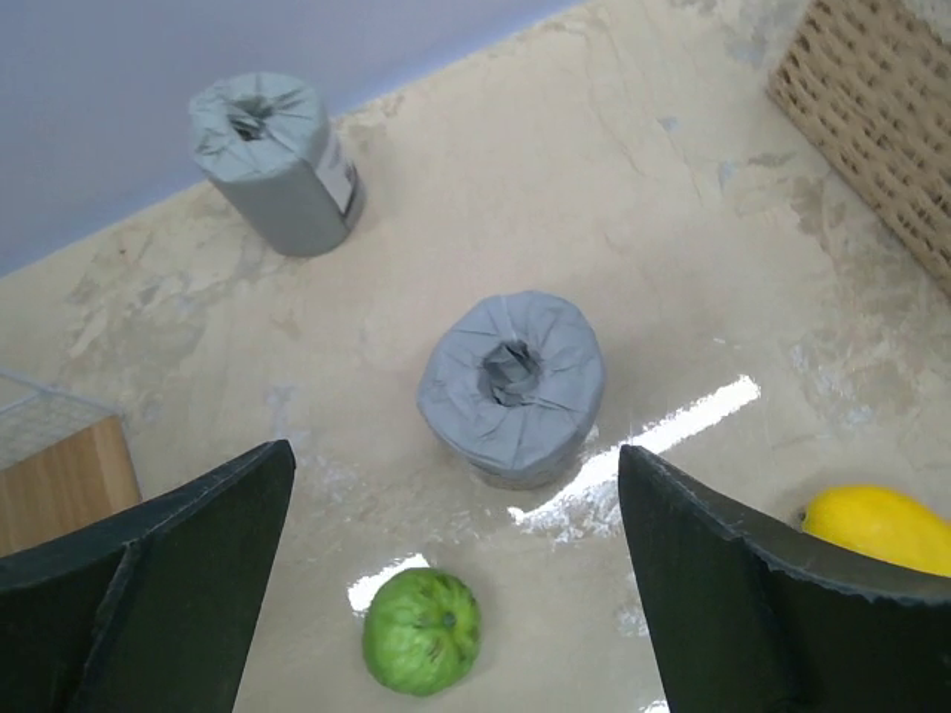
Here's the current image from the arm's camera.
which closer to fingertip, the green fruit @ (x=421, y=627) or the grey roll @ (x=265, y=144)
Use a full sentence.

Of the green fruit @ (x=421, y=627) and the grey roll @ (x=265, y=144), the one closer to the gripper's fingertips is the green fruit.

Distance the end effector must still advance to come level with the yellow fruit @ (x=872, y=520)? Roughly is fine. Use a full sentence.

Measured along the approach axis, the fingertips are short of the yellow fruit @ (x=872, y=520) by 75 millimeters.

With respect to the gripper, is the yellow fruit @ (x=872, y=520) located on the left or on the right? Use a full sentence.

The yellow fruit @ (x=872, y=520) is positioned to the gripper's right.

